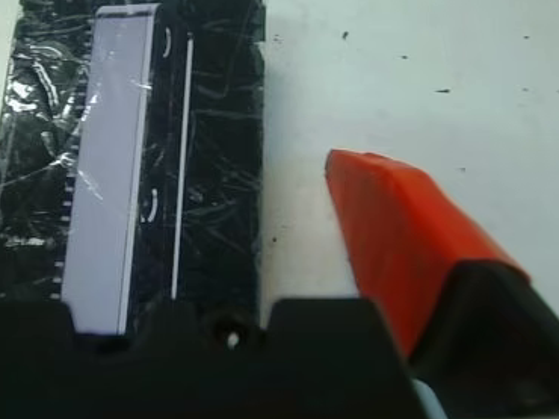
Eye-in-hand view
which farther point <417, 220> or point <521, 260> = point <521, 260>
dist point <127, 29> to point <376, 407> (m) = 0.088
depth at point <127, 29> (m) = 0.098
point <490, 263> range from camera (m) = 0.082
